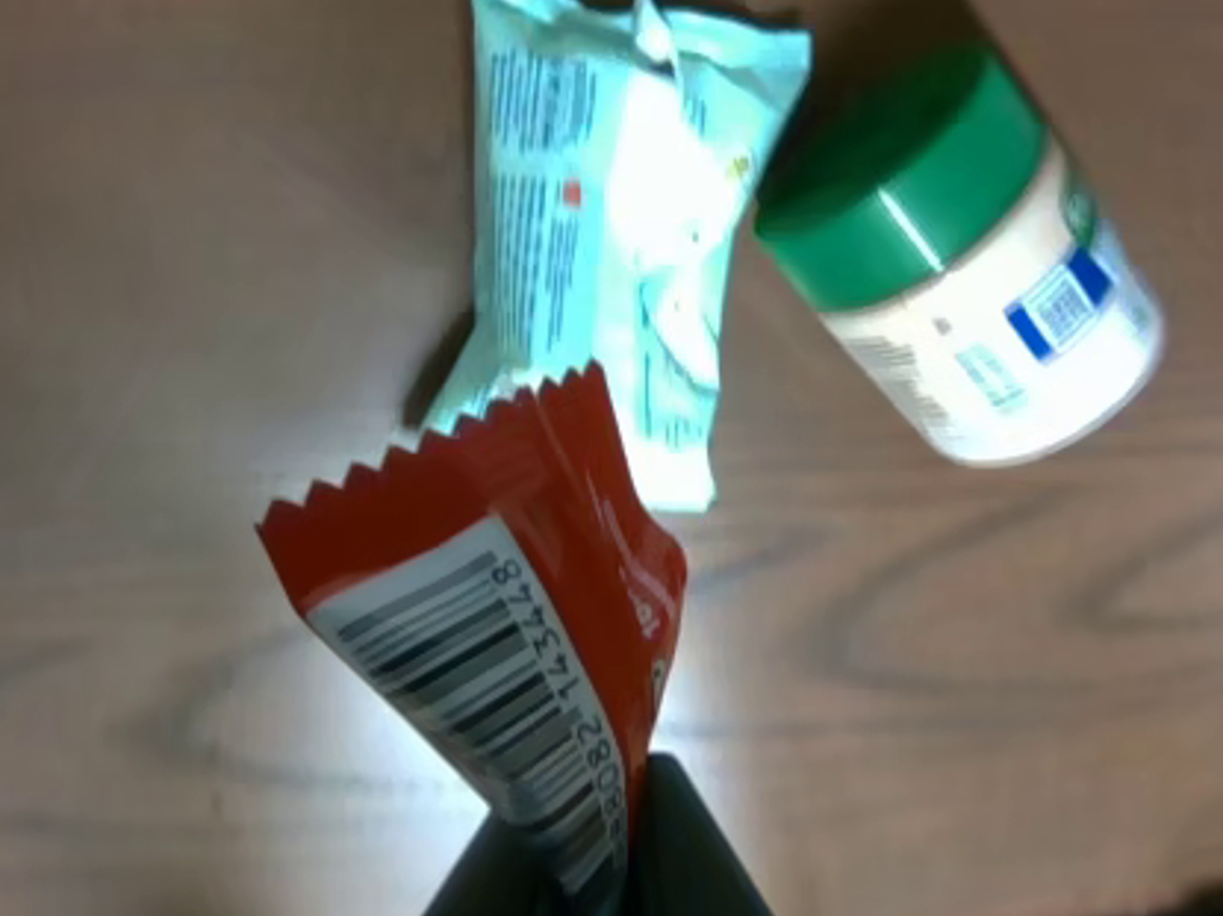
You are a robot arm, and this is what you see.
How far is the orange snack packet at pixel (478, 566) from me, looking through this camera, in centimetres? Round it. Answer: Roughly 7 centimetres.
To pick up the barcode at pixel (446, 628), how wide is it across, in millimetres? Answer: I'd put it at 12 millimetres.
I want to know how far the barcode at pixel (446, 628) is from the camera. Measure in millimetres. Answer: The camera is 66 millimetres from the barcode at pixel (446, 628).
